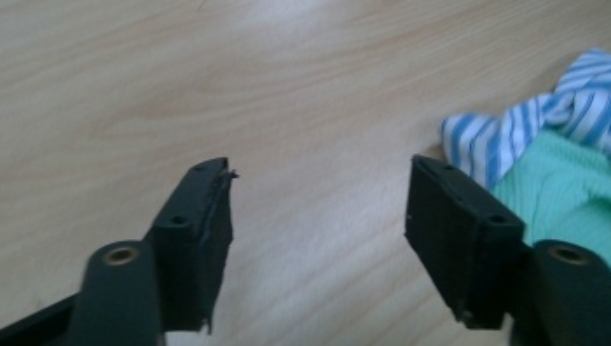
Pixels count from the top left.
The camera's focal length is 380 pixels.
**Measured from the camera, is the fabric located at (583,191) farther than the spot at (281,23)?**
No.

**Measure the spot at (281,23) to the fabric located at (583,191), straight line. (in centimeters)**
16.1 centimeters.

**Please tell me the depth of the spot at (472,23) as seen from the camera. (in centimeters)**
21.9 centimeters.

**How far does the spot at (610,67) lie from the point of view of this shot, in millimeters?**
190 millimeters.

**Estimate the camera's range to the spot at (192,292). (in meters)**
0.071 meters.

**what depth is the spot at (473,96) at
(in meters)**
0.195 meters.

